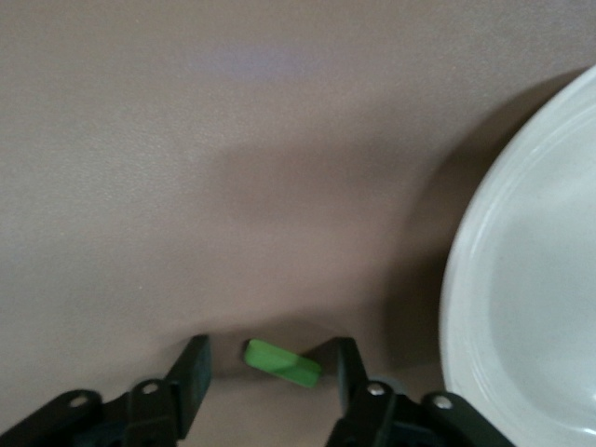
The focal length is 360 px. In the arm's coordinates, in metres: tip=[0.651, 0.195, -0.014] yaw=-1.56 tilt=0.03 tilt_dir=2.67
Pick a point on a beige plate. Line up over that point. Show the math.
Beige plate: pixel (521, 298)
Where the gripper would land: (276, 356)
Offset right in the image ≈ 0.101 m
Offset up in the image ≈ 0.031 m
Image right, in the arm's axes = (cos(yaw), sin(yaw)) = (cos(-1.56), sin(-1.56)) = (0.011, -1.000)
Image up, in the arm's axes = (-sin(yaw), cos(yaw)) = (1.000, 0.011)
Move = offset right × image right + offset up × image up = 0.101 × (0.011, -1.000) + 0.031 × (1.000, 0.011) = (0.032, -0.101) m
New position = tip + move = (0.651, 0.195) + (0.032, -0.101) = (0.683, 0.094) m
Distance to move = √(0.032² + (-0.101)²) = 0.106 m
Already lined up (within 0.02 m)? 0.106 ≥ 0.02, so no
